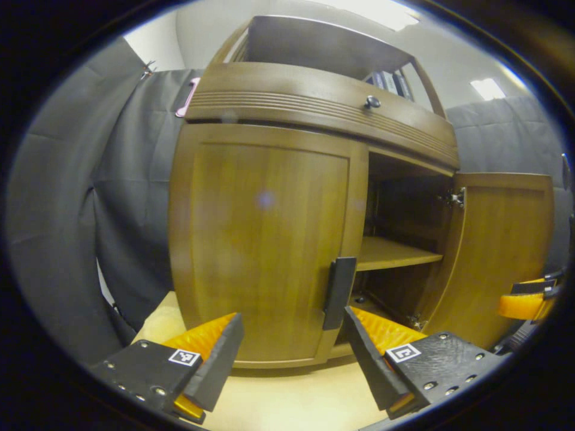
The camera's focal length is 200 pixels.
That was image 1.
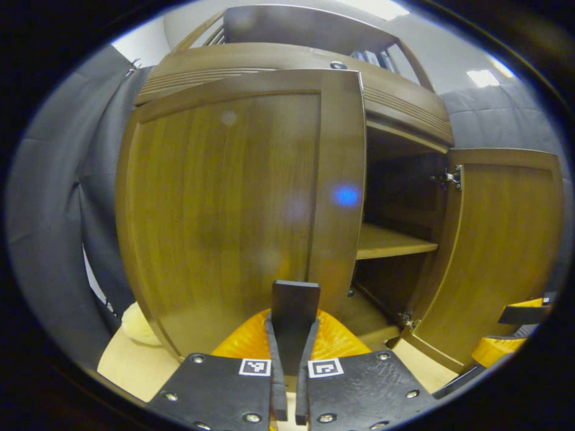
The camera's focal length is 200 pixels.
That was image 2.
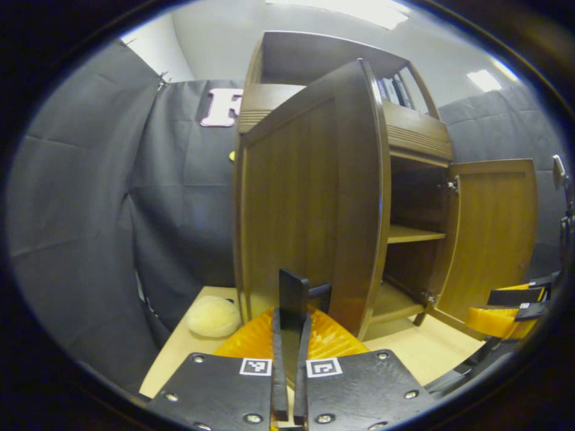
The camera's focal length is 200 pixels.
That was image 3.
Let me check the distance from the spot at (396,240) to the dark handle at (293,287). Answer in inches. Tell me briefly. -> Straight line: 16.1 inches.
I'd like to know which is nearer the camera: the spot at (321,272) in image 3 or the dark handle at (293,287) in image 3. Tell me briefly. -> The dark handle at (293,287) in image 3, I think.
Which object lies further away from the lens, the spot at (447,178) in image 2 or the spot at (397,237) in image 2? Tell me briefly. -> That's the spot at (397,237) in image 2.
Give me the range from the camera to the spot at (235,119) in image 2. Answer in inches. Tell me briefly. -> 5.5 inches.
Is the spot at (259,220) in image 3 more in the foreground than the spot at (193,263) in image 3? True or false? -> True
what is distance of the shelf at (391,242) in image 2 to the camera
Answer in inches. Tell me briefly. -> That's 14.0 inches.
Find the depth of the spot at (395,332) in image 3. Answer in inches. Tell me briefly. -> Roughly 18.9 inches.
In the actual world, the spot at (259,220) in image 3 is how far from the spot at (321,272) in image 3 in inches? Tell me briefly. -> It's about 6.6 inches.
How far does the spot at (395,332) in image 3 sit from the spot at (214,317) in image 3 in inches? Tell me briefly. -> Around 24.6 inches, point to point.
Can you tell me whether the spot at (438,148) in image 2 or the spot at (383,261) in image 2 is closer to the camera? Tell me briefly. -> The spot at (438,148) in image 2 is in front.
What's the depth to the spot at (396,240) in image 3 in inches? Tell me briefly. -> I'd say 16.6 inches.
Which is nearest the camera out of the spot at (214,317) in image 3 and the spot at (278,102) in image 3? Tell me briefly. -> Should be the spot at (278,102) in image 3.
